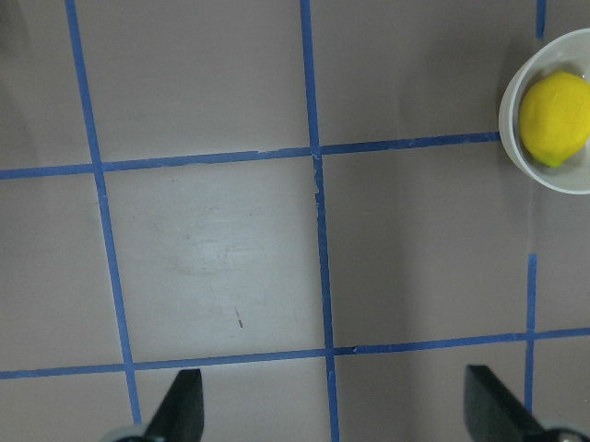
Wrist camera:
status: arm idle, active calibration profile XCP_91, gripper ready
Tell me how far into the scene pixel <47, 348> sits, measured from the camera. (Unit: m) Depth: 0.503 metres.
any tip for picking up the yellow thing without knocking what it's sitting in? Come straight down, grip gently, lift clear of the rim
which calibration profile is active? XCP_91
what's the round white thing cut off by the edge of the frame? A bowl
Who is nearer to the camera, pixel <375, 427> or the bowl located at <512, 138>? the bowl located at <512, 138>
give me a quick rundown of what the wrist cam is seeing The camera looks down at a plain greyish surface marked into a grid with thin blue lines. A white bowl with a yellow, lemon-like item in it is partly cut off at the right edge. Dark gripper parts show at the bottom of the frame.
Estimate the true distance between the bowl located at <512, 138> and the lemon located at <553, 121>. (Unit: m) approx 0.048 metres
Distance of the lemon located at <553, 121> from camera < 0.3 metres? No.
